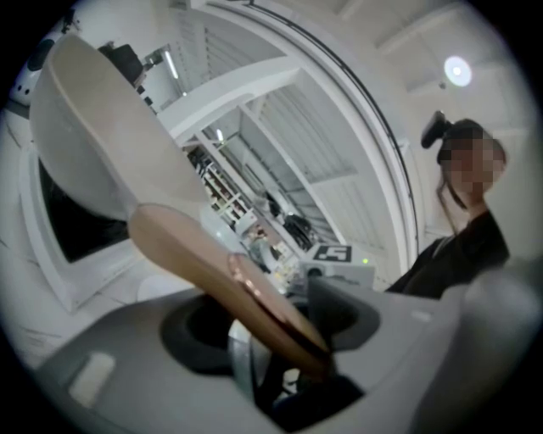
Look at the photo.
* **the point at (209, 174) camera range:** 499 cm.
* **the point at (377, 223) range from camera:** 195 cm.
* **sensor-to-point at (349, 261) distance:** 13 cm.
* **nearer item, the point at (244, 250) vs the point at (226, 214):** The point at (244, 250).
